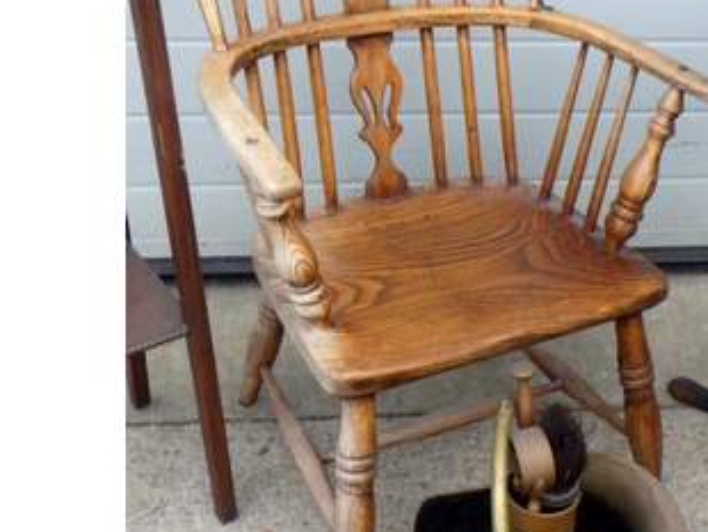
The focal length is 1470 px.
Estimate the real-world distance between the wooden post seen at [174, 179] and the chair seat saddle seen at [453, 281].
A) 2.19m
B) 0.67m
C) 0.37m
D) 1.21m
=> C
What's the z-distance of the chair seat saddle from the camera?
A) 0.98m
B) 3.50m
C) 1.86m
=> C
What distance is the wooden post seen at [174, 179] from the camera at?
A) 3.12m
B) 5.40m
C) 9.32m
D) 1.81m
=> D
